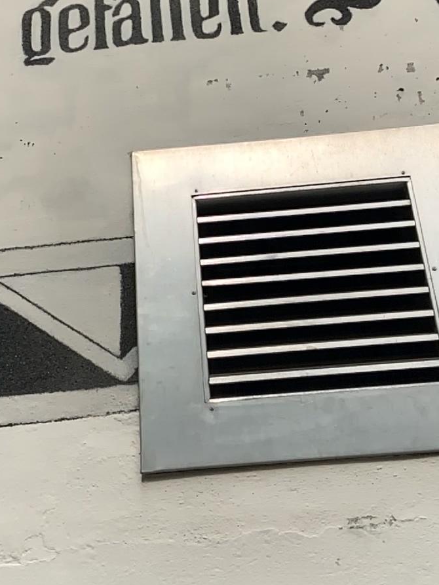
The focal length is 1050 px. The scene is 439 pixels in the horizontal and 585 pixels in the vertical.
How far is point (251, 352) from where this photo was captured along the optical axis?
64.6 inches

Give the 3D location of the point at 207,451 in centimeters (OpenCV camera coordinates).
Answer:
(-2, 22, 151)

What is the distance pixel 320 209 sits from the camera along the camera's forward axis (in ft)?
5.66

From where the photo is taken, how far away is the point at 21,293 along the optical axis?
5.46 feet

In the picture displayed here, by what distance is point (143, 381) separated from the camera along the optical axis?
1.57m

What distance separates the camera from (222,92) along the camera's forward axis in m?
1.82

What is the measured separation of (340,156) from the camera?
1.73m

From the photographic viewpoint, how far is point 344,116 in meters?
1.79

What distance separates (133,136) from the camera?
179 cm

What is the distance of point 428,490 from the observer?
1.49 metres
